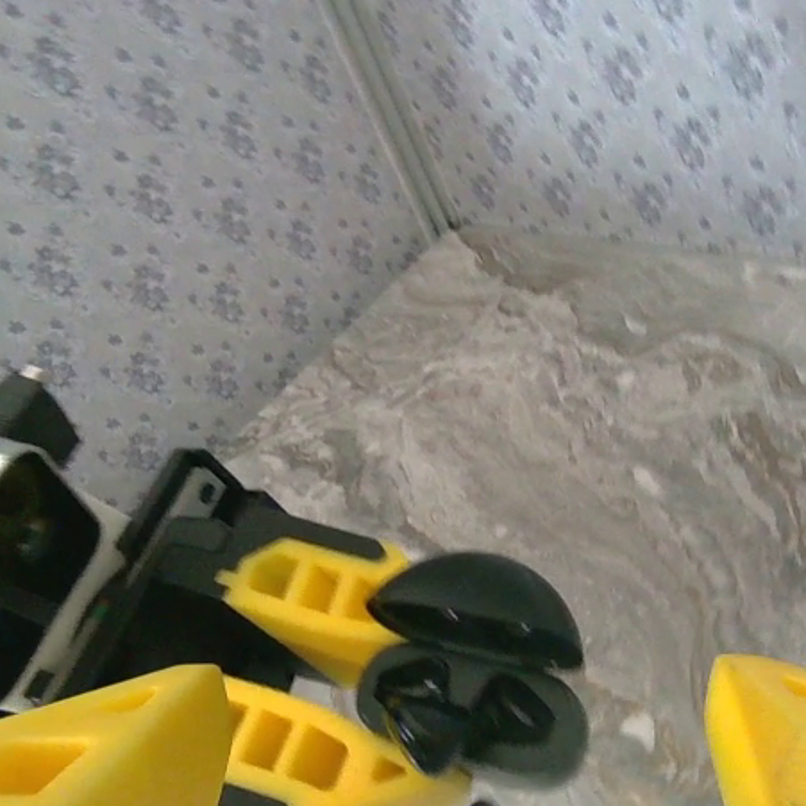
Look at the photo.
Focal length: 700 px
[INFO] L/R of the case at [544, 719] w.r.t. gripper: Right.
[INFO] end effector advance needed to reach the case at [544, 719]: 34 millimetres.
